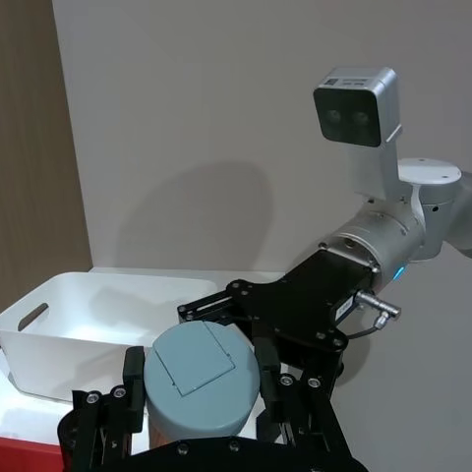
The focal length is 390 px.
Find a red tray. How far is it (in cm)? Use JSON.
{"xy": [4, 454], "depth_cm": 39.0}
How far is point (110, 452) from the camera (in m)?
0.136
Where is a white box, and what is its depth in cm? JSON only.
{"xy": [66, 349], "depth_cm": 49.5}
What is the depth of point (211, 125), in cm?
81.6
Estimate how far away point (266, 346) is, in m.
0.170
